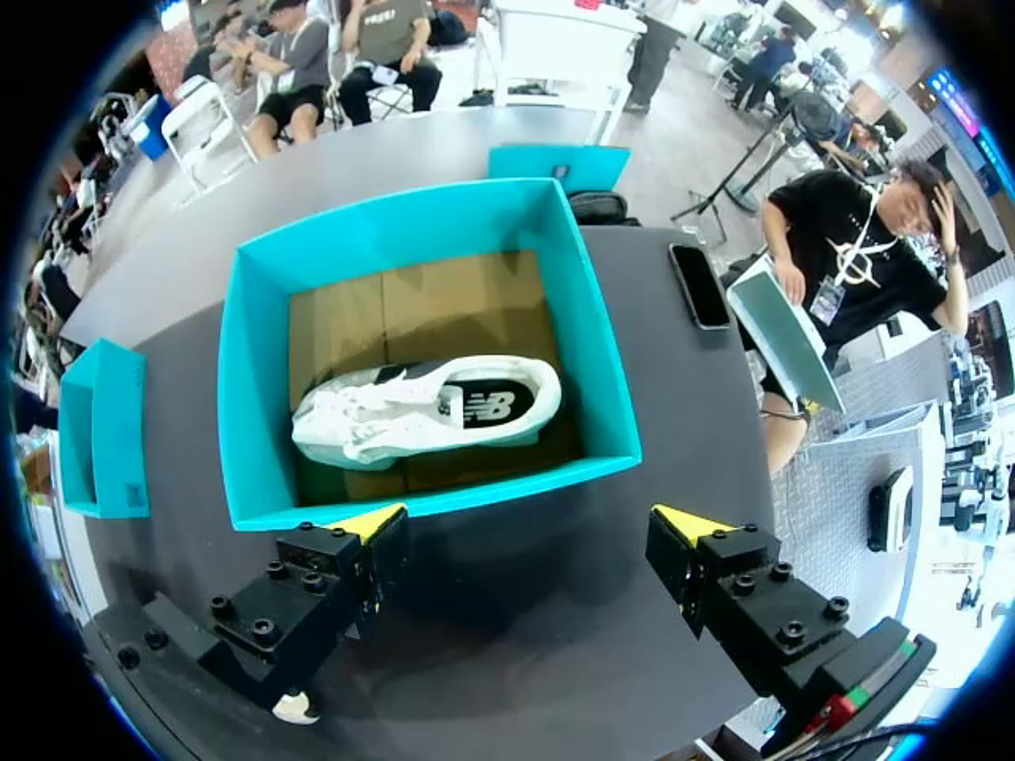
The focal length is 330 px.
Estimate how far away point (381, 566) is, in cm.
8.4
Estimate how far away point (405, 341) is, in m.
0.386
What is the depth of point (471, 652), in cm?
32.1
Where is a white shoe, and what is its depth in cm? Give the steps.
Pixel: (422, 409)
Opposite edges: (420, 365), (431, 452)
Size in the image = sqrt((431 - 420)**2 + (452 - 365)**2) = 88 px
Actual size ~ 7.8 cm
Distance = focal length * actual size / size in the image = 330 * 7.8 / 88 = 29.2 cm
